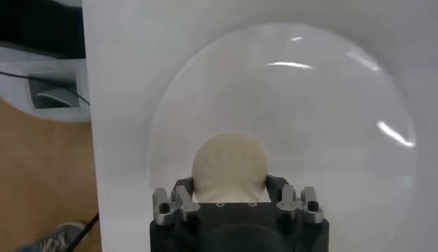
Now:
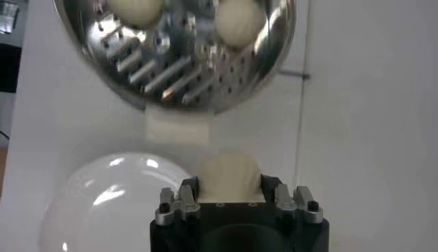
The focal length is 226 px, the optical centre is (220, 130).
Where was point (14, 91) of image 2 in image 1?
[86, 56]
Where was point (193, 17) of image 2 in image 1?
out of view
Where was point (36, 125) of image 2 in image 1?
[114, 17]
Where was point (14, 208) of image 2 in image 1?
[110, 142]
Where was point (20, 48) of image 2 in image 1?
[82, 7]
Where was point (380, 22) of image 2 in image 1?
out of view
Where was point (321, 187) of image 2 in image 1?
out of view
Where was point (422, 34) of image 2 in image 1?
out of view
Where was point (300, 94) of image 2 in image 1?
out of view
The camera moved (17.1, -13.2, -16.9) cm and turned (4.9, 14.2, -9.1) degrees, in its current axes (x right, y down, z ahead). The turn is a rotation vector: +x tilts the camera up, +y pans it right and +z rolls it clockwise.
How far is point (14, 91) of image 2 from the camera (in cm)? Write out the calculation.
In image 1: (86, 56)
Lens distortion: small
With the camera's turn undone = (86, 56) rotated by (-4.9, -14.2, 9.1) degrees = (17, 36)
Parallax in y = 36 - 91 = -55 px
Pixels from centre = 36 - 130 = -94 px
Depth = (focal length × move down - pixels from centre × move ahead) / parallax = (226 × (-13.2) - (-94) × (-16.9)) / (-55) = (-2983.2 - 1588.6) / (-55) = -4571.8 / (-55) = 83.1 cm
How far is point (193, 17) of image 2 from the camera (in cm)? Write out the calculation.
In image 1: out of view, so can't triangulate
Depth ≈ 34.5 cm
